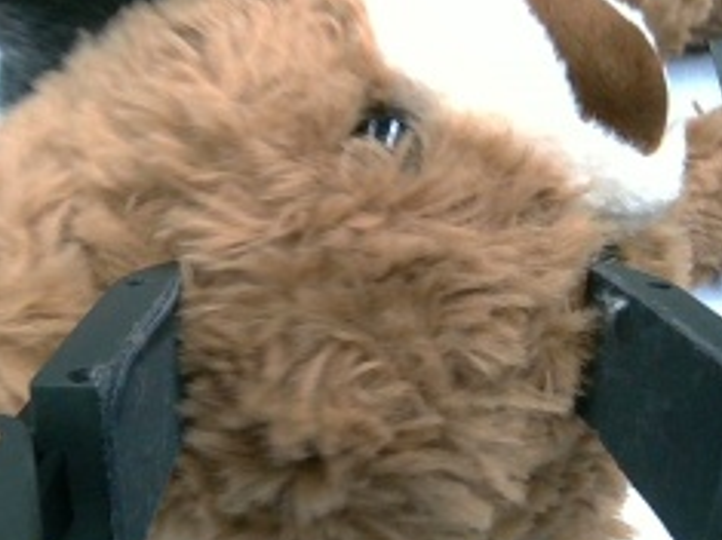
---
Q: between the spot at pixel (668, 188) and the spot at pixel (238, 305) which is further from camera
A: The spot at pixel (668, 188)
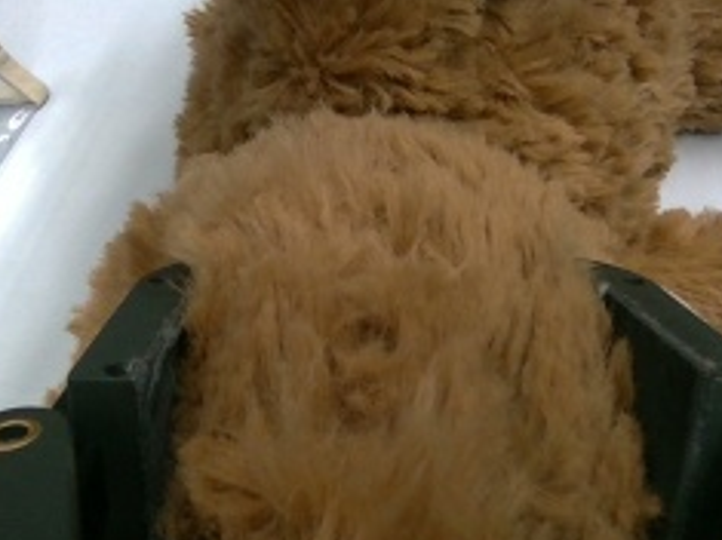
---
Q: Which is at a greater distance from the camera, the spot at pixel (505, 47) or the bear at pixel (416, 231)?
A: The spot at pixel (505, 47)
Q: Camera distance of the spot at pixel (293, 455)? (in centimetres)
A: ~7.4 cm
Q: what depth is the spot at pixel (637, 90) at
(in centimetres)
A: ~16.8 cm
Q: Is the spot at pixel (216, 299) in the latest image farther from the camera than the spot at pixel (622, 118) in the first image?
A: No
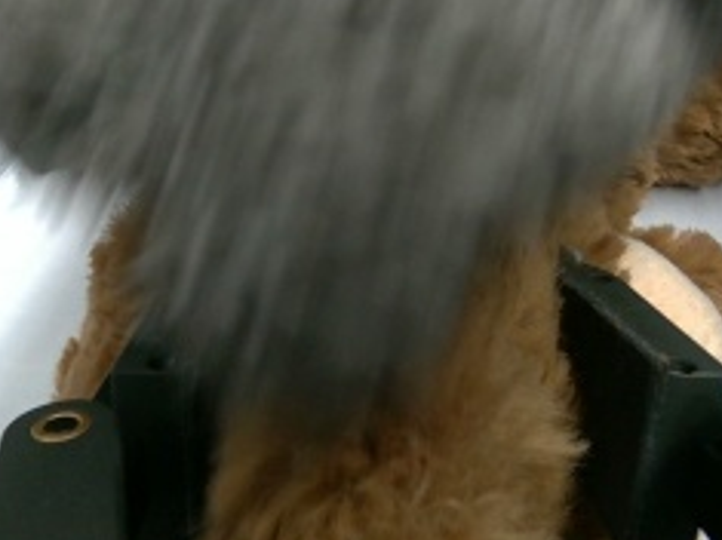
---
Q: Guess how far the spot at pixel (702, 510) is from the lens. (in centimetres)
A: ~7.6 cm
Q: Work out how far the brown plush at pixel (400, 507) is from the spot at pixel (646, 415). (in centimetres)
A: ~2.9 cm
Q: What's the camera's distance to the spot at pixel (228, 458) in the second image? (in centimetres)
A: ~7.5 cm
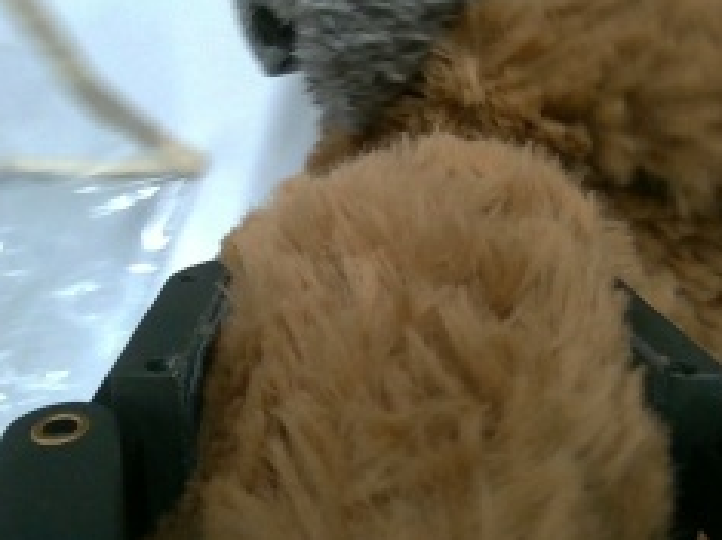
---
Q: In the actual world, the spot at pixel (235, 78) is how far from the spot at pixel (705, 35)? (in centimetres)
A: ~24.1 cm
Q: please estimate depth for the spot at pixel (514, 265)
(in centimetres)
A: ~8.2 cm
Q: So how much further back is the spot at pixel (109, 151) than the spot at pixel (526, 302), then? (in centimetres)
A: ~22.1 cm
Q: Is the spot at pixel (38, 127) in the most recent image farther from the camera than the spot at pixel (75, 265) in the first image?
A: Yes
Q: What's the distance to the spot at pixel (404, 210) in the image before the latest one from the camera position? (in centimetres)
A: ~6.5 cm
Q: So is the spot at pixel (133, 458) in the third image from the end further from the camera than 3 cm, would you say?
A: Yes
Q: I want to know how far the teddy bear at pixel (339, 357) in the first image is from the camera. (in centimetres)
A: ~8.2 cm
